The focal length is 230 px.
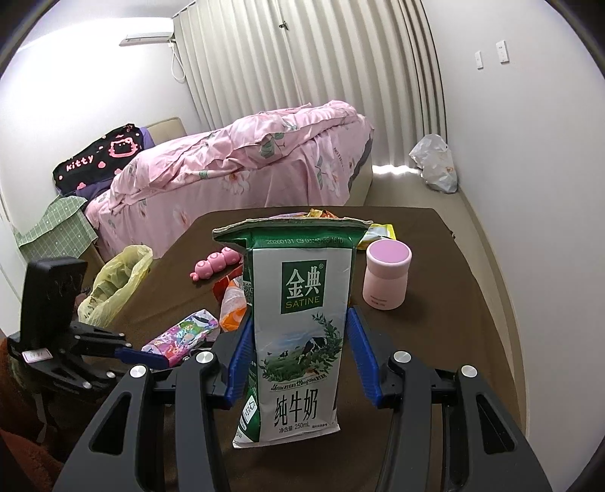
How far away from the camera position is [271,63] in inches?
69.84

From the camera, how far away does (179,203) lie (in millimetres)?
733

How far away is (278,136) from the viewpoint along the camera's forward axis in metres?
0.49

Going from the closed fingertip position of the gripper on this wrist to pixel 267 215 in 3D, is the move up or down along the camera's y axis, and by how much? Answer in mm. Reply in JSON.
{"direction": "up", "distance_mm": 120}

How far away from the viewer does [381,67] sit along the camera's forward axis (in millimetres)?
1492

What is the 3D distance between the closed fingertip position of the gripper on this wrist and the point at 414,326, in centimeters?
16.1

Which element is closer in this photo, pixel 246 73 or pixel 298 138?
pixel 298 138

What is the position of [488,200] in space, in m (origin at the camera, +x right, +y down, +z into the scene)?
(0.951, -0.278, 0.897)

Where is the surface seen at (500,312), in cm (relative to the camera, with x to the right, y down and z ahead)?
(76.1, 22.1, 64.0)

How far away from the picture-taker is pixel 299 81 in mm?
1836

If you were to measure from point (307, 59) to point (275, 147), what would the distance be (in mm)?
1997

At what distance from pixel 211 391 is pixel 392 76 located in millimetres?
2341

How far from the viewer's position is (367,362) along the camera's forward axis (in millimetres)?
78

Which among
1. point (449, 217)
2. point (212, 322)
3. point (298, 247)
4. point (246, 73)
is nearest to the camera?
point (298, 247)

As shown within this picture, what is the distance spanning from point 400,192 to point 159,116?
262.5cm

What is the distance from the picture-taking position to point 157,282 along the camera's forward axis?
1.138 ft

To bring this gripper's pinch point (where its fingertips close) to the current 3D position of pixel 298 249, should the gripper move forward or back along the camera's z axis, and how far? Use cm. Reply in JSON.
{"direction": "back", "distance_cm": 2.6}

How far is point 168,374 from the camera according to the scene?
2.70 inches

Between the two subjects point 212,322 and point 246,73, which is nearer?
point 212,322

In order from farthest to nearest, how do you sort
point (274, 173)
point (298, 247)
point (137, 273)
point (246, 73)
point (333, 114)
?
point (246, 73)
point (333, 114)
point (274, 173)
point (137, 273)
point (298, 247)

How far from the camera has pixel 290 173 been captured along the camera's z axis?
21.93 inches

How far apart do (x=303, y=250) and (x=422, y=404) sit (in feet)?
0.26

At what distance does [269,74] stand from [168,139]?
1.28 metres

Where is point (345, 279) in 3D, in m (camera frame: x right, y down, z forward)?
(0.021, 0.012, 0.112)

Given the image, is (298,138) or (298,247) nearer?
(298,247)

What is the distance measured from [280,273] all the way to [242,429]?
0.11 metres

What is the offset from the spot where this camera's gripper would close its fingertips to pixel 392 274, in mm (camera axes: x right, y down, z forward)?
(90, -16, 97)
